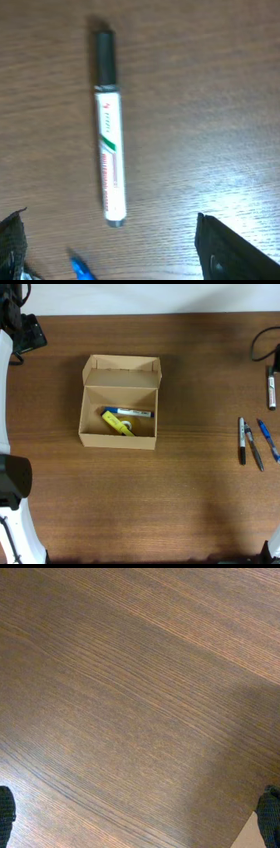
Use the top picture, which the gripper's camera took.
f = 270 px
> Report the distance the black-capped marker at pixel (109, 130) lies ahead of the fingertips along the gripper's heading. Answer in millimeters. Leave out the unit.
92
